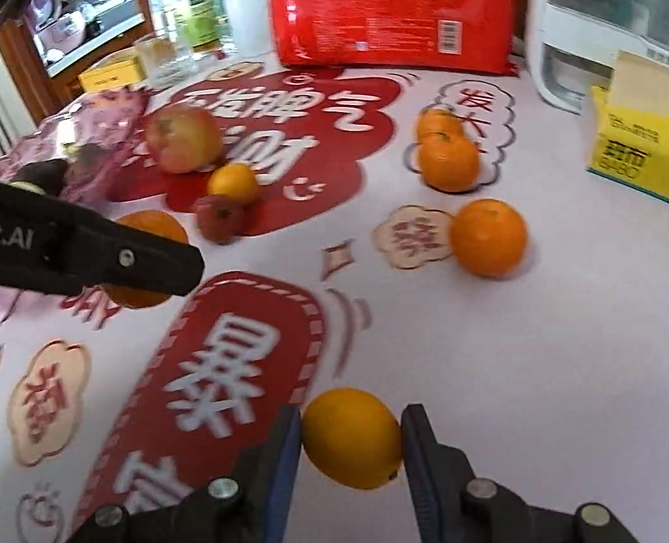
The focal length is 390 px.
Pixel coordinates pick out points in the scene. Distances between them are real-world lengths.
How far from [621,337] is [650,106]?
21.8cm

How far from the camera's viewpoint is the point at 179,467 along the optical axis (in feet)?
0.53

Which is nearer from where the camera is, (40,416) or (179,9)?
(40,416)

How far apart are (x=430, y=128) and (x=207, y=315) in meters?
0.20

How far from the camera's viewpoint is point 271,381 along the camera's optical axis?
0.19 meters

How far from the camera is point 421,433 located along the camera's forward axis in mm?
97

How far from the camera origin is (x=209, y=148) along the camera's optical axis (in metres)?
0.30

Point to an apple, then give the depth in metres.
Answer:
(184, 138), 0.282 metres

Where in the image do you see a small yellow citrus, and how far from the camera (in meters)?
[234, 184], 0.258 meters

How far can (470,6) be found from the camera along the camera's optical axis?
33.4 cm

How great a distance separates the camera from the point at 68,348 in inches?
8.52

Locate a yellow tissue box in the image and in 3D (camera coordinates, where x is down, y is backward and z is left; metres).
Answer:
[660,159], at (-0.099, -0.218, -0.255)

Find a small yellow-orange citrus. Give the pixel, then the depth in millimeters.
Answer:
[353, 438], 106 millimeters

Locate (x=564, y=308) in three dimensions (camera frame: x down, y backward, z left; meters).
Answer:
(0.018, -0.192, -0.131)

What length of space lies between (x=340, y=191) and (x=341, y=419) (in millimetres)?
194

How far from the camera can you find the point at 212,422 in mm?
176

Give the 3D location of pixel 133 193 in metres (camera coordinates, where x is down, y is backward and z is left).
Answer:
(-0.075, -0.317, 0.184)

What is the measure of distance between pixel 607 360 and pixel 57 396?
0.33 meters

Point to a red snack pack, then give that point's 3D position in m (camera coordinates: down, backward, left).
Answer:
[392,17], at (-0.289, -0.366, -0.061)

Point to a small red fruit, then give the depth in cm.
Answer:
(220, 218), 24.1 cm

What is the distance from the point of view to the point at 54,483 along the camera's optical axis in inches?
6.17

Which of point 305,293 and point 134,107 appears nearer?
point 305,293

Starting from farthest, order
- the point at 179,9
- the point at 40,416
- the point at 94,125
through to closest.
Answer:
1. the point at 179,9
2. the point at 94,125
3. the point at 40,416
